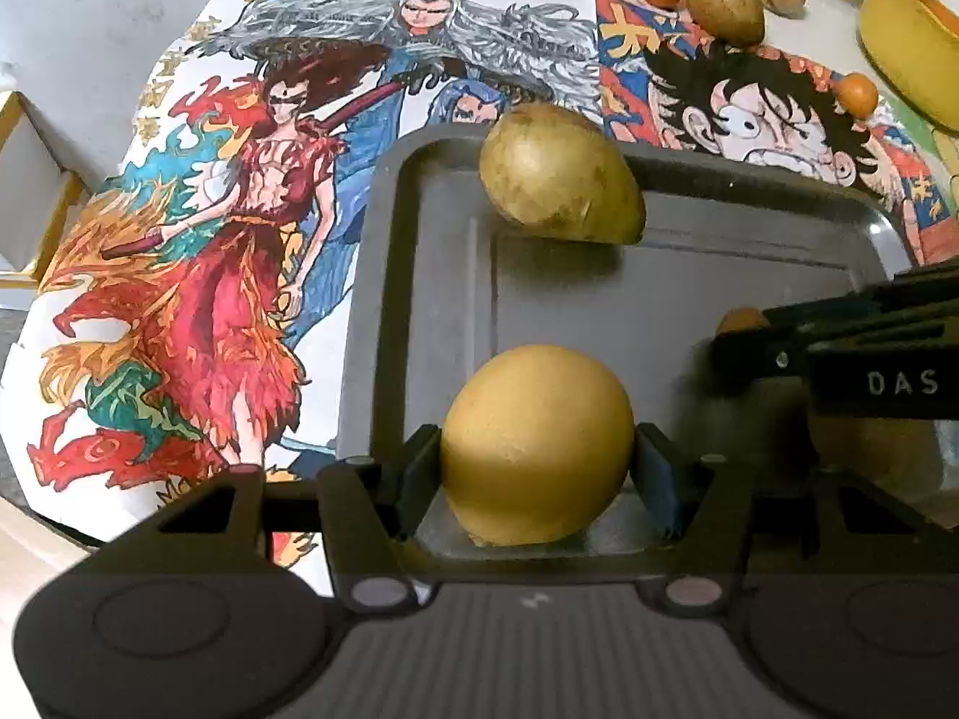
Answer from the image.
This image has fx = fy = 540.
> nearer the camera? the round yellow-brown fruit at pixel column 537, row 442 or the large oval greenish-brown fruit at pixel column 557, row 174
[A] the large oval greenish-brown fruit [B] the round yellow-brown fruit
B
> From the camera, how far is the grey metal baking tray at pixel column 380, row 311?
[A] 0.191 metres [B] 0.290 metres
A
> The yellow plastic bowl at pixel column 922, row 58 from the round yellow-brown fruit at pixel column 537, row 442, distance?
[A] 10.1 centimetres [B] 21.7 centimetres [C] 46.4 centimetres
C
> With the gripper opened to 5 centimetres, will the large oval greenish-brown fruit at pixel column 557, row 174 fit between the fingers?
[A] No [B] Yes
A
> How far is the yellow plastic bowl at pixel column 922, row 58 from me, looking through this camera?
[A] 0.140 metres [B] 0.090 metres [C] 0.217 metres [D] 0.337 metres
D
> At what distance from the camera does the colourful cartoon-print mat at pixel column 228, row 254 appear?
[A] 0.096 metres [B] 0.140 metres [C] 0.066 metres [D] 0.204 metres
D
